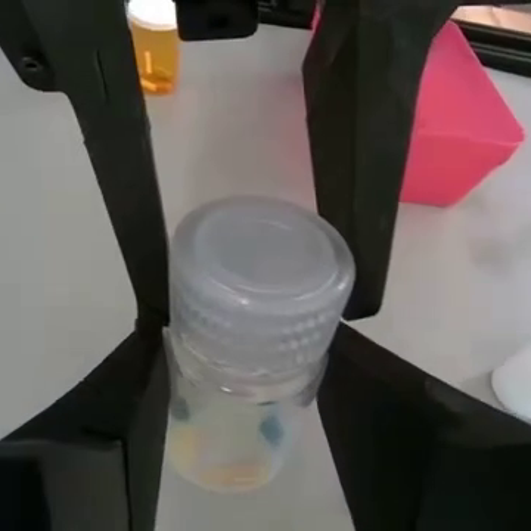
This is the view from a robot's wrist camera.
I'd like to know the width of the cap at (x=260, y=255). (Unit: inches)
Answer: 1.2 inches
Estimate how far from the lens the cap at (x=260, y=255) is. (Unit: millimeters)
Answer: 86 millimeters
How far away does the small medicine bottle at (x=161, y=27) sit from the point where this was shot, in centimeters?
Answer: 36.3 centimeters
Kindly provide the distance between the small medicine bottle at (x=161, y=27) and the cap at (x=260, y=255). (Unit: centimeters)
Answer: 33.1 centimeters
